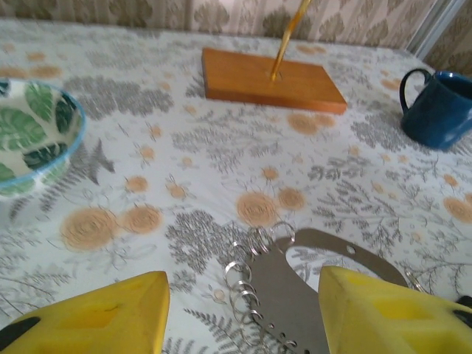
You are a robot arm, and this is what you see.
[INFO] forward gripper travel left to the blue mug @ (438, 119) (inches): 12.8
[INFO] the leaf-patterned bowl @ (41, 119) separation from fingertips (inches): 10.2
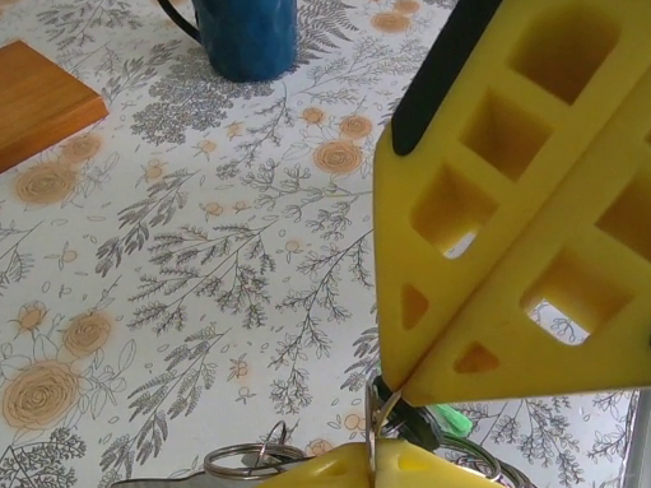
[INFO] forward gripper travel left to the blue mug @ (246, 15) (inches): 14.8
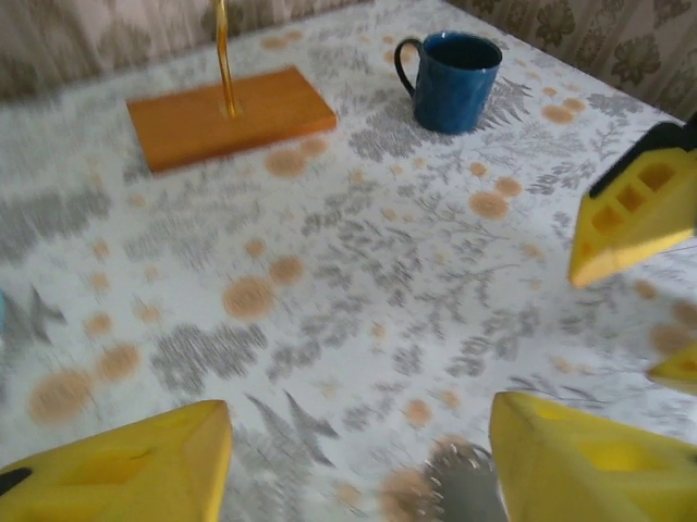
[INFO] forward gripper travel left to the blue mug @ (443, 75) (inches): 16.6
